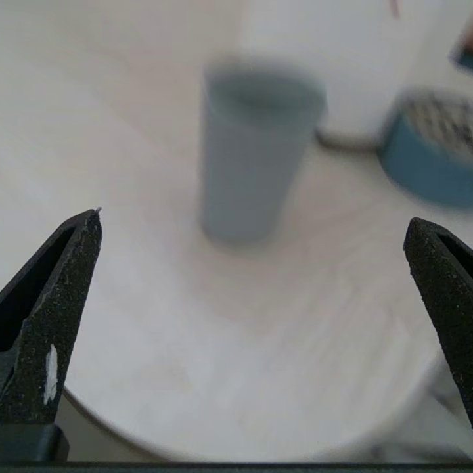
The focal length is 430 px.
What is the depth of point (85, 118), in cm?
41.9
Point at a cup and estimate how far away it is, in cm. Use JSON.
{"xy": [253, 157], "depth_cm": 25.5}
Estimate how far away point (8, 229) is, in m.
0.302
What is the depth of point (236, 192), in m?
0.282
